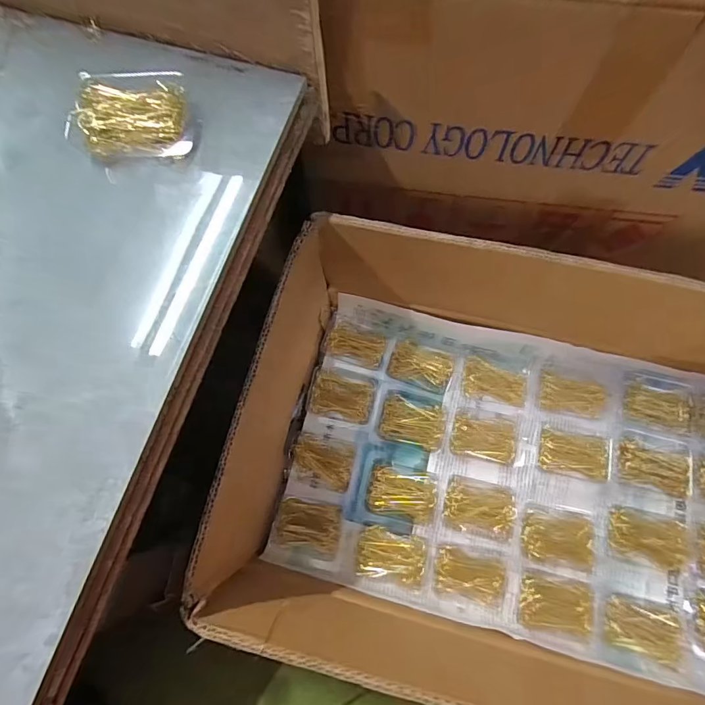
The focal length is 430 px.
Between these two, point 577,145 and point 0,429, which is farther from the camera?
point 577,145

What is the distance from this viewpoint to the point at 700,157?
362 millimetres

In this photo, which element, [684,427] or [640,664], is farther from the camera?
[684,427]

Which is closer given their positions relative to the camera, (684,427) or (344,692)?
(344,692)

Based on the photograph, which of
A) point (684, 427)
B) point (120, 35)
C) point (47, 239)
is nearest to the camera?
point (47, 239)

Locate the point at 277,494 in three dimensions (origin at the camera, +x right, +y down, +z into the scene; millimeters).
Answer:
(-86, 162, 490)

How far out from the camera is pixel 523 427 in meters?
0.50

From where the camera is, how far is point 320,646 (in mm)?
285

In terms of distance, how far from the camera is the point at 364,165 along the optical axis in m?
0.44

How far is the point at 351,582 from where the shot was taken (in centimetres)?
45.7

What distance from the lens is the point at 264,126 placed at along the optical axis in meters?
0.31

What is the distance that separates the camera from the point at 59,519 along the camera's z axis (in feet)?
0.77

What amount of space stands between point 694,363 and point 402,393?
0.41 meters

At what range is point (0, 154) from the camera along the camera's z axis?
0.31m

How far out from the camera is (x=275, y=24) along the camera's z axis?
0.955 ft

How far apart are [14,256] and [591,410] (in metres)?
0.56

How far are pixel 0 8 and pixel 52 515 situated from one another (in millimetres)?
401

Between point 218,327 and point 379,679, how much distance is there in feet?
0.81

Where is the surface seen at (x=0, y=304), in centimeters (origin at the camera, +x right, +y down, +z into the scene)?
(-22.3, -3.1, 27.2)

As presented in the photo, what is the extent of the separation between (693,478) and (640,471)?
0.06m

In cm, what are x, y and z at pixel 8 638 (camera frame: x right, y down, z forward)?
(-17.6, 14.7, 22.0)

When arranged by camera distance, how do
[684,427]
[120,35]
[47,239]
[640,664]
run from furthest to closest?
1. [684,427]
2. [640,664]
3. [120,35]
4. [47,239]

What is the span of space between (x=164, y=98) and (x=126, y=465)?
0.788 feet
